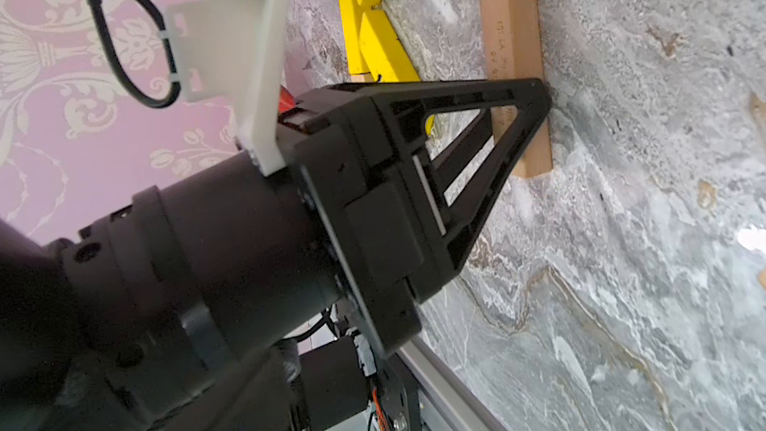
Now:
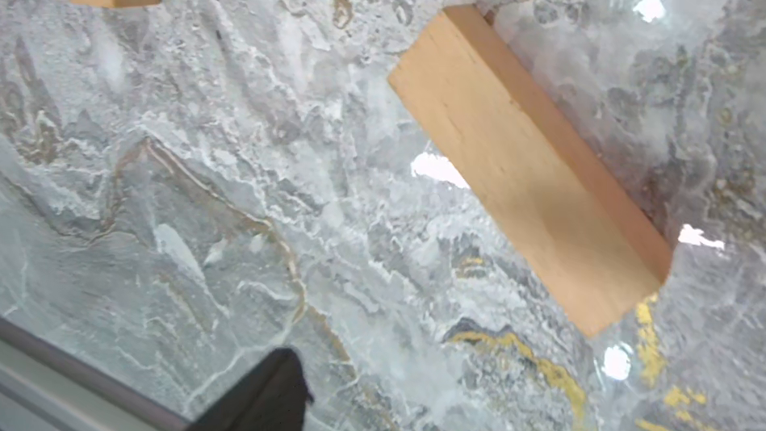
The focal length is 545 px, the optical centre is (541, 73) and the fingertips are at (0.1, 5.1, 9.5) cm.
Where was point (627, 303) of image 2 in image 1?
out of view
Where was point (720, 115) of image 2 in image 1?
out of view
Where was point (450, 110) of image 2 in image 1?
out of view
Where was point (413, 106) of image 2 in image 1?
out of view
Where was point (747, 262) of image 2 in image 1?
out of view
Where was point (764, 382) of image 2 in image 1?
out of view
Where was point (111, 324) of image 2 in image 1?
[522, 404]
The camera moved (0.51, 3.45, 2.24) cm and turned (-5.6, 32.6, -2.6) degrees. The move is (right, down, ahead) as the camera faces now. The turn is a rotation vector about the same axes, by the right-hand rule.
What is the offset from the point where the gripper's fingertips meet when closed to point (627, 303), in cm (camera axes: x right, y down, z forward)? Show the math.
In image 1: out of view, so can't triangulate
Estimated depth ≈ 11.9 cm
Right of the camera ≈ 1.9 cm
Down from the camera ≈ 4.7 cm
Offset = (right, down, depth) − fingertips = (1.9, 4.7, 11.9) − (0.1, 5.1, 9.5) = (1.8, -0.4, 2.4) cm
Would the fingertips close on that exact spot? no
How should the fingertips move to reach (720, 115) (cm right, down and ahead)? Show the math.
In image 1: out of view, so can't triangulate
Estimated depth ≈ 11.9 cm
Right of the camera = (x − centre x) × depth ÷ focal length = (720 − 541) × 11.9 ÷ 545 = 3.9 cm
Down from the camera = (y − centre y) × depth ÷ focal length = (115 − 73) × 11.9 ÷ 545 = 0.9 cm
Offset = (right, down, depth) − fingertips = (3.9, 0.9, 11.9) − (0.1, 5.1, 9.5) = (3.8, -4.2, 2.4) cm
Would the fingertips close on that exact spot? no
